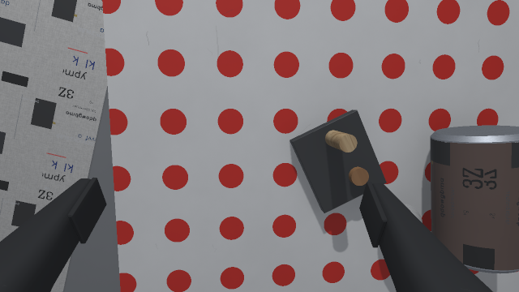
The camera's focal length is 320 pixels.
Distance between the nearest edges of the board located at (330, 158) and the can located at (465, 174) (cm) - 3.8 cm
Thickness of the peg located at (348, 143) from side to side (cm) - 1.4 cm
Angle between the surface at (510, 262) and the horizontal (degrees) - 8°
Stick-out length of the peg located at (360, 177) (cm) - 0.7 cm
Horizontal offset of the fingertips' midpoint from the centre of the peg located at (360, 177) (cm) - 11.9 cm
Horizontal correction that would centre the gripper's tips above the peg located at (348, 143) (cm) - 9.2 cm
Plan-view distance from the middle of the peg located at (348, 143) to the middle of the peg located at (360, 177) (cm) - 4.2 cm
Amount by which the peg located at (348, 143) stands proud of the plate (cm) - 3.5 cm
